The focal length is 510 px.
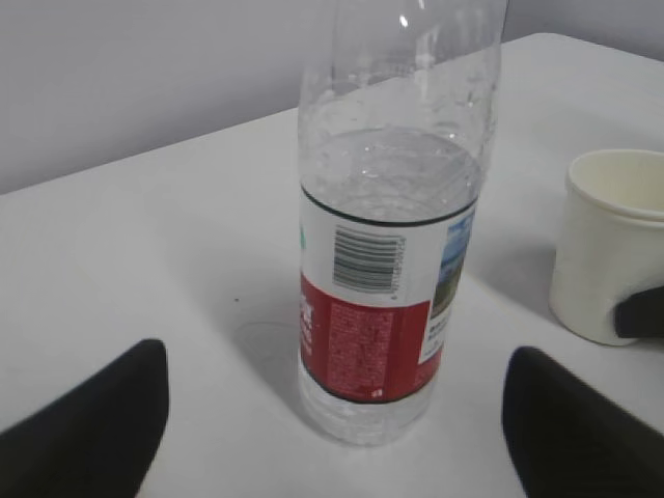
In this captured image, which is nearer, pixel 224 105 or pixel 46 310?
pixel 46 310

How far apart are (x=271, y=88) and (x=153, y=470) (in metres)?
0.412

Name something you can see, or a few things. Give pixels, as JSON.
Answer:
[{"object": "water", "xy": [394, 171]}]

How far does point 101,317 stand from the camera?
0.928 ft

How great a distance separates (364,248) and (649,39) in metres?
0.744

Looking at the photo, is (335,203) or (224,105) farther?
(224,105)

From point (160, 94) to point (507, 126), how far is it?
333 millimetres

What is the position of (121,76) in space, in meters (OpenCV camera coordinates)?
(-0.174, -0.129, 0.425)

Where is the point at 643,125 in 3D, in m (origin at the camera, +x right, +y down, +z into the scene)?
(0.313, -0.108, 0.518)

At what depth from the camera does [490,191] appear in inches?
16.00

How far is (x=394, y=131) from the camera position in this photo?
0.500 feet

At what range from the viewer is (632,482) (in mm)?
74

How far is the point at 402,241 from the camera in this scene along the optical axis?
15.7 cm

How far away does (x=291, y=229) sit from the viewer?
0.357 m

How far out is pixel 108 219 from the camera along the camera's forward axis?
0.362 metres

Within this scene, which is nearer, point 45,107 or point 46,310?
point 46,310

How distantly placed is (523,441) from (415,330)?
0.074 meters

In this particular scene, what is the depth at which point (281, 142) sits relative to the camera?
0.474m
